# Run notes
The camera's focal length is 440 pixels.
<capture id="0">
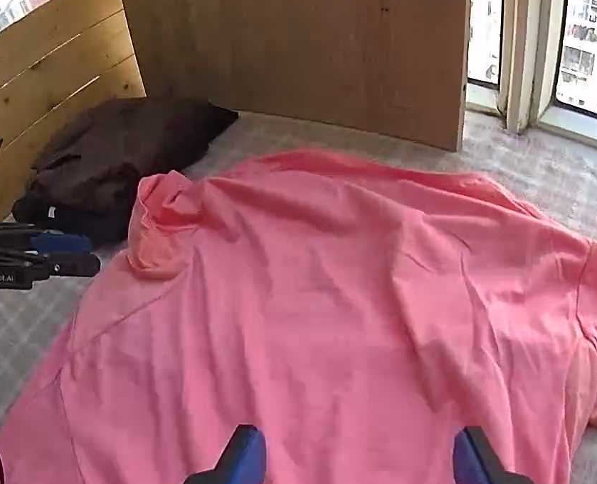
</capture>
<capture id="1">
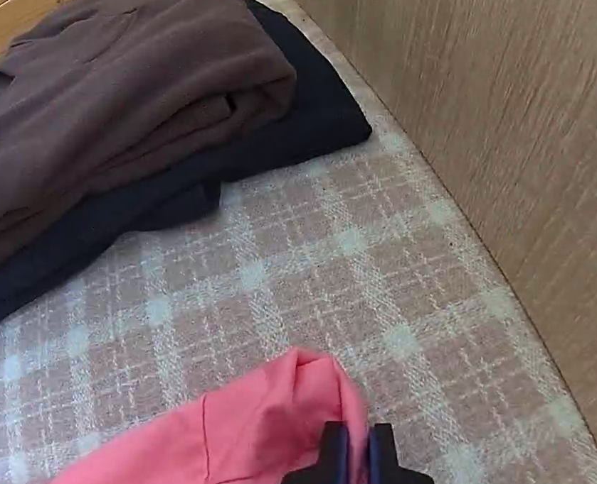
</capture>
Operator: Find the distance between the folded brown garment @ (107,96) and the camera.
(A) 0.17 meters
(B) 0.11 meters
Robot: (A) 0.17 meters
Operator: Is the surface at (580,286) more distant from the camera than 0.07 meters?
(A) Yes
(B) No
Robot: (A) Yes
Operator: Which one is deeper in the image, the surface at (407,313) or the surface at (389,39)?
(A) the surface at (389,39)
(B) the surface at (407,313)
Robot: (A) the surface at (389,39)
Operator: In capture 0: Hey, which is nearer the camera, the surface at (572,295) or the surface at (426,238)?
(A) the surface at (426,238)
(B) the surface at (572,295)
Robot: (B) the surface at (572,295)
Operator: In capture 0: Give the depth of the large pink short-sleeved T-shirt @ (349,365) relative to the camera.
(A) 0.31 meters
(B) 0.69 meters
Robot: (A) 0.31 meters
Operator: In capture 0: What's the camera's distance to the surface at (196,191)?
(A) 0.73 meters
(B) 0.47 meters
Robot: (B) 0.47 meters
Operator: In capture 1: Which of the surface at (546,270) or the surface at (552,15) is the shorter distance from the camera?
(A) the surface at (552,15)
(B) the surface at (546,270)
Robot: (A) the surface at (552,15)
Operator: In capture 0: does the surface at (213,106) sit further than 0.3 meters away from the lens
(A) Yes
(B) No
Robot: (A) Yes
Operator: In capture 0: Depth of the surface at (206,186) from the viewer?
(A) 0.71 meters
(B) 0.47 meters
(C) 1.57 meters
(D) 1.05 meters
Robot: (B) 0.47 meters
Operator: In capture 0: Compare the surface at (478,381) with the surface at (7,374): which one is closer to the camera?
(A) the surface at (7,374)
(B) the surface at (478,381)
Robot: (B) the surface at (478,381)
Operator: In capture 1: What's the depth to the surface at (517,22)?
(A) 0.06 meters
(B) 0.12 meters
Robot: (B) 0.12 meters
